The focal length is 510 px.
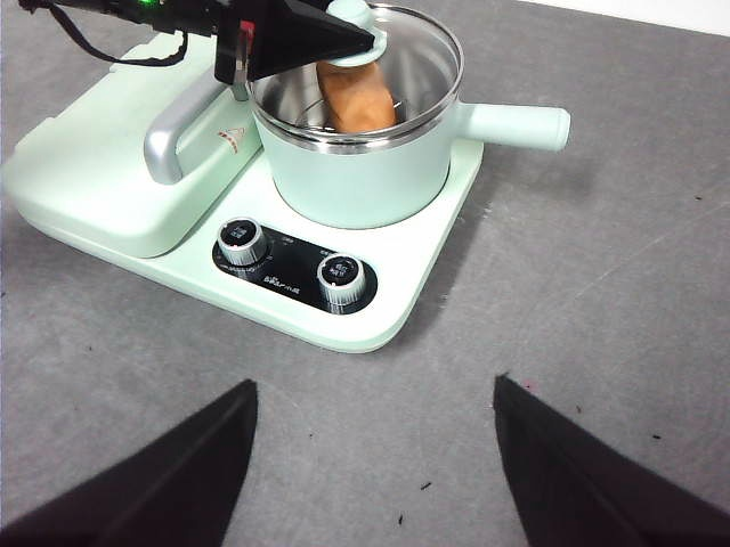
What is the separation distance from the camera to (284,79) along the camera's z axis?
1.323ft

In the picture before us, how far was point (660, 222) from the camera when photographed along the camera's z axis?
468 millimetres

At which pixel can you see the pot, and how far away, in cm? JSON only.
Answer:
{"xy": [354, 171], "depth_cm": 35.5}

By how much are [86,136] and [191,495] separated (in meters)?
0.431

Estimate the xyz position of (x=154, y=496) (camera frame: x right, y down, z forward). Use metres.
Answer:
(-0.033, 0.033, 0.077)

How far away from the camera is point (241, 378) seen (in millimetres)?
398

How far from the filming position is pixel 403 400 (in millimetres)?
382

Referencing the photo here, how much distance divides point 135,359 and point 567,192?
411 mm

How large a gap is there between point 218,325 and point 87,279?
13.4 cm

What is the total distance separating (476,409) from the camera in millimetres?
377

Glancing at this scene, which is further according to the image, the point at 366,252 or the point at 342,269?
the point at 366,252

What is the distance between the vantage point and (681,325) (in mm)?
408

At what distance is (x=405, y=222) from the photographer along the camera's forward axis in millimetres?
409

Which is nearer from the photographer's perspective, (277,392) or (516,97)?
(277,392)

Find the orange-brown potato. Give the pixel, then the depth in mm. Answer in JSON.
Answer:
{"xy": [356, 96], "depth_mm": 376}

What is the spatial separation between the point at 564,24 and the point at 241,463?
0.705 m

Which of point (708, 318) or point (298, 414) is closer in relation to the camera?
point (298, 414)

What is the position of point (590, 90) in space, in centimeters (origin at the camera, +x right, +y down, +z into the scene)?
(24.2, -20.3, 57.9)

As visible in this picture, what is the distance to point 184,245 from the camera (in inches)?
15.82
